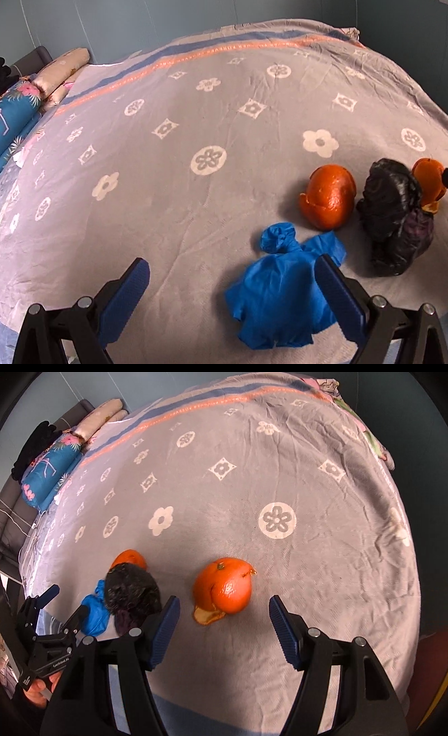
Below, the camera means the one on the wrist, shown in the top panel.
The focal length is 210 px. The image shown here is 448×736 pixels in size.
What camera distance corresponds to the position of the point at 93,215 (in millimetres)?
221

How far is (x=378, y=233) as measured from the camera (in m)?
0.110

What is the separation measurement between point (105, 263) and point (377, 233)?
0.796ft

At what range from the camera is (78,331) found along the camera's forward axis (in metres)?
0.042

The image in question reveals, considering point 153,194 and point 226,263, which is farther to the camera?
point 153,194

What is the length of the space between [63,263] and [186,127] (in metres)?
0.248

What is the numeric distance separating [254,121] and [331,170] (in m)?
0.140

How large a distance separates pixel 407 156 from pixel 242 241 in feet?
0.772

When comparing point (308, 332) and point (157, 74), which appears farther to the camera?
point (157, 74)

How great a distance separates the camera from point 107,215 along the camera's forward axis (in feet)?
0.710

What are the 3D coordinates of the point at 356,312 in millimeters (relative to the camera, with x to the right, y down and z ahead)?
(51, 49, 55)

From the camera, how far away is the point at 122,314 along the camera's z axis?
0.071 metres

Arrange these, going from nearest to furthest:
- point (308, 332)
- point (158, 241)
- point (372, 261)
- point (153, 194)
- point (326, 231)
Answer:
point (308, 332), point (372, 261), point (326, 231), point (158, 241), point (153, 194)

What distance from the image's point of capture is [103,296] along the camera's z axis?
2.62 inches

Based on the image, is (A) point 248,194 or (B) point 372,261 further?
(A) point 248,194

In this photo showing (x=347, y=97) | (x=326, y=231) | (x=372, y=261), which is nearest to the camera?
(x=372, y=261)

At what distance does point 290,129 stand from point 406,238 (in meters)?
0.187

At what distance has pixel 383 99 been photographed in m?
0.257

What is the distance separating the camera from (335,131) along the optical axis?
0.230m

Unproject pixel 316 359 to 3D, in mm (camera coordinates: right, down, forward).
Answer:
(61, 116, 88)

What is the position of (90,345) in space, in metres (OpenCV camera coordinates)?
(-0.042, 0.048, 0.038)

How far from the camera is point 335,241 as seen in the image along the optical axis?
0.444 feet

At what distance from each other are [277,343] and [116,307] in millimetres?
90
